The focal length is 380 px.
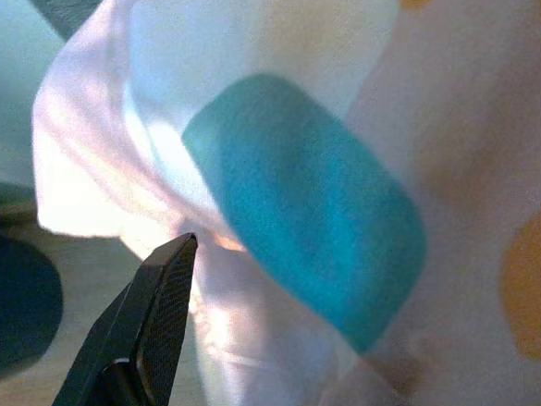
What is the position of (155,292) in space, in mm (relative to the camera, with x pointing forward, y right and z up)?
(83, -25, -20)

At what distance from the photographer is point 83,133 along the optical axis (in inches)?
4.96

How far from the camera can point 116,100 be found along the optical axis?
0.118 m

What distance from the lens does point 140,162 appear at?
4.57 inches

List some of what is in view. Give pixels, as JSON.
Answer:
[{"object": "blanket", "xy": [301, 195]}]

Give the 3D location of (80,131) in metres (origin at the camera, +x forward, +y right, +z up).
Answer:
(0.126, -0.064, 0.024)

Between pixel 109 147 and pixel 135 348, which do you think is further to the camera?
pixel 109 147

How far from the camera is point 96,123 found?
0.123 meters

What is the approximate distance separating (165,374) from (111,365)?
1.8cm

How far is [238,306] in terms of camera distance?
11.3cm

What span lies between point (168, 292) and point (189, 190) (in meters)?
0.030

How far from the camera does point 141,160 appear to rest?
0.115m

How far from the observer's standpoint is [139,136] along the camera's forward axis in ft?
0.374

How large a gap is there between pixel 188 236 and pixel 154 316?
0.028m

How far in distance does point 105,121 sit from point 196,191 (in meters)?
0.044

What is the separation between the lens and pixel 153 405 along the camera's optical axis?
0.073 meters
